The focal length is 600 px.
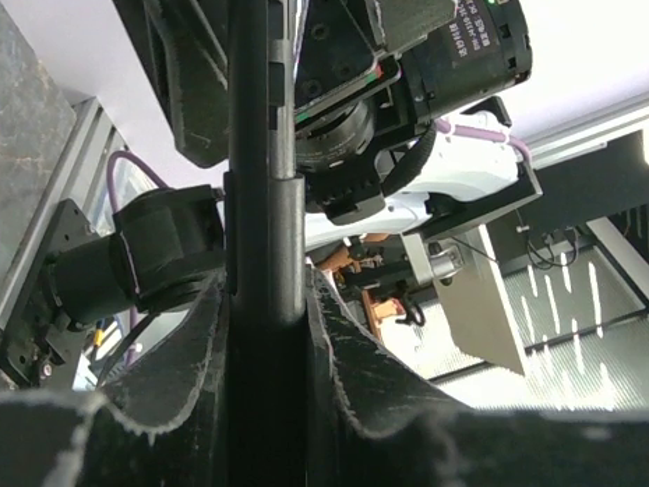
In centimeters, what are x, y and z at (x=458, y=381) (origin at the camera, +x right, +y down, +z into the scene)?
(91.5, 95.1, 430.2)

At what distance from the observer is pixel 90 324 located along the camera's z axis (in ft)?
1.573

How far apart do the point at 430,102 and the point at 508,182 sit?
258mm

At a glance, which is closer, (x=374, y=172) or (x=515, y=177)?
(x=374, y=172)

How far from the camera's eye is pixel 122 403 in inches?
2.87

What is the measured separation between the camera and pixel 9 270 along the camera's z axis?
440 mm

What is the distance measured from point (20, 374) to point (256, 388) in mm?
358

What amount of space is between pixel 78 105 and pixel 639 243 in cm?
455.1

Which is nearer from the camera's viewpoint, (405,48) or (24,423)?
(24,423)

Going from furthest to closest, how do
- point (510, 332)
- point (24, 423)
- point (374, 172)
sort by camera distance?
point (510, 332), point (374, 172), point (24, 423)

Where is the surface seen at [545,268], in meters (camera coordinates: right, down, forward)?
(1.645, 0.183, 4.669)

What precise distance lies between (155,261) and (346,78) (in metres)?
0.296

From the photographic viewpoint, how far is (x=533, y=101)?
0.801 meters

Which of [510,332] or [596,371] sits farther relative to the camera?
[596,371]

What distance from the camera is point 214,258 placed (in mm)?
437

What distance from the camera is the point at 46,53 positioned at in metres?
0.636

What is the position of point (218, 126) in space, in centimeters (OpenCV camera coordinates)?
(-2.9, -3.1, 15.8)

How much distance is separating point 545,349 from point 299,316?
4.540 meters

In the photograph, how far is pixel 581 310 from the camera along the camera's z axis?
4397 mm

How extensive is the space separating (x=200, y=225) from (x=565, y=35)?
0.548 metres

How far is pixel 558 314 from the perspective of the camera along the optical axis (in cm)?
442.9

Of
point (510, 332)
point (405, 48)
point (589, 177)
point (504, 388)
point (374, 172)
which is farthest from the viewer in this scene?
point (504, 388)

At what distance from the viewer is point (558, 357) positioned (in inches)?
168.10
